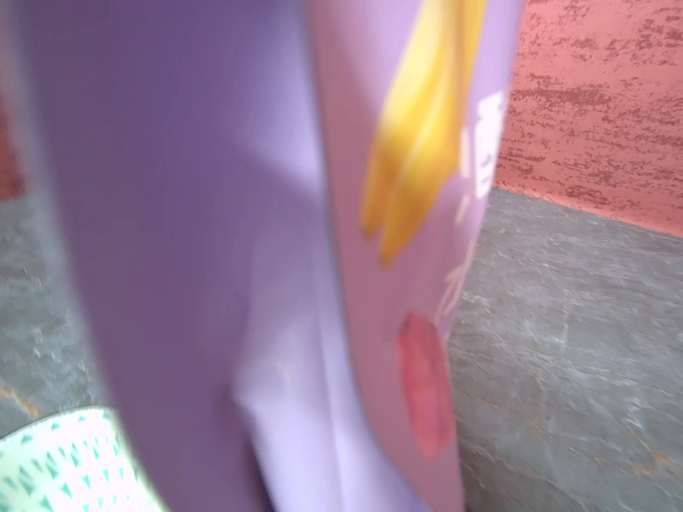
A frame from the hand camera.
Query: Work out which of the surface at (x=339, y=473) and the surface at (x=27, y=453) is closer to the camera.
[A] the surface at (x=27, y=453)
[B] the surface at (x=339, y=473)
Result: [B]
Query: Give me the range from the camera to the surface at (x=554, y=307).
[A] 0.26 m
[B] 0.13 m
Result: [A]
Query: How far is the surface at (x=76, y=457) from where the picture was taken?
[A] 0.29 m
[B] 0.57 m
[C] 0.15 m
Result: [C]
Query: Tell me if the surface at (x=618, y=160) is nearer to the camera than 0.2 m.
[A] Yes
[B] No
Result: [B]
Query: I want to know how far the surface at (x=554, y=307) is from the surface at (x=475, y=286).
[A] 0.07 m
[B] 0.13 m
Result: [A]
